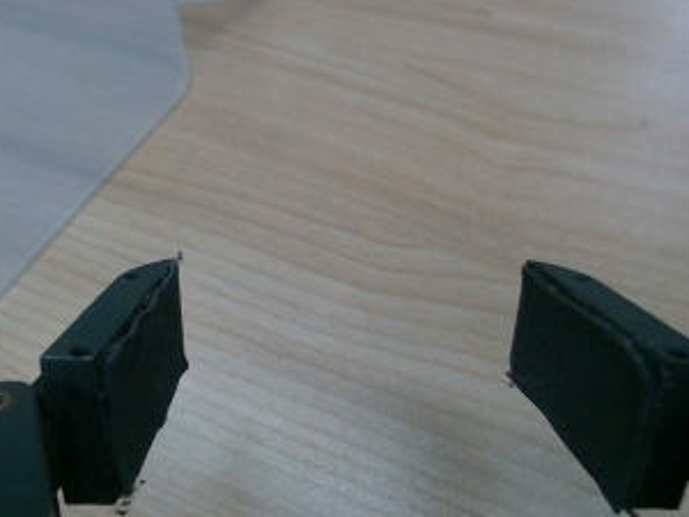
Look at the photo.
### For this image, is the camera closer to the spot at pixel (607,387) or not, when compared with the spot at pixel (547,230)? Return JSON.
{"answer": true}

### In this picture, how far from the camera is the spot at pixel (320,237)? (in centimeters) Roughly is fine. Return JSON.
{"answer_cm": 16}

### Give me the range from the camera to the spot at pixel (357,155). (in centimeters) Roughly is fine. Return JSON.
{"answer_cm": 19}

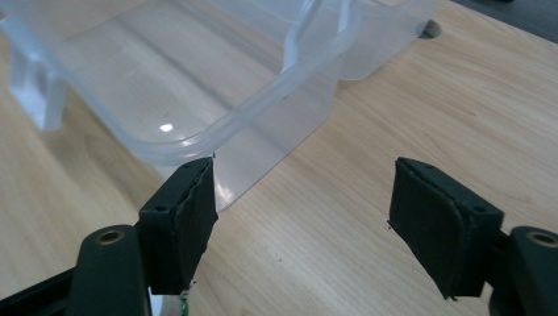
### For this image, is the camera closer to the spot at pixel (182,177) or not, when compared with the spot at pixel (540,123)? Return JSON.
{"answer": true}

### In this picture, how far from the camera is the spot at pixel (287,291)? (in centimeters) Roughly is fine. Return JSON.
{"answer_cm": 20}

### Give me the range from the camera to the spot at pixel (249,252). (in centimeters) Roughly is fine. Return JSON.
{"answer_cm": 21}

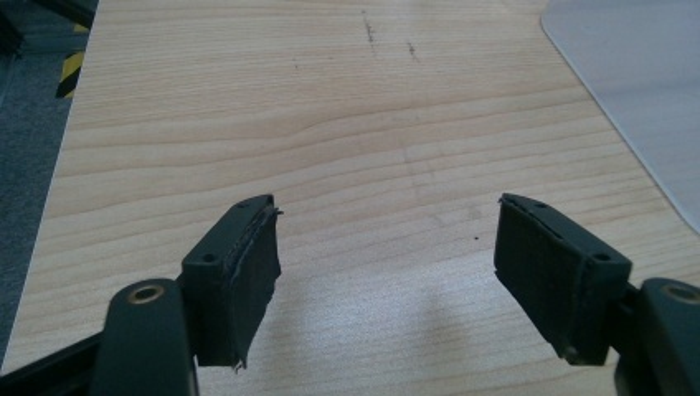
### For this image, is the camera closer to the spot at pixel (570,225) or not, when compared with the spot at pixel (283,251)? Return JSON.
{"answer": true}

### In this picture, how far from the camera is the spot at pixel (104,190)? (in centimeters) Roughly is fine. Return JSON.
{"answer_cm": 15}

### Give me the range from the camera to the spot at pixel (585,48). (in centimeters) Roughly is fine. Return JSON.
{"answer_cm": 21}

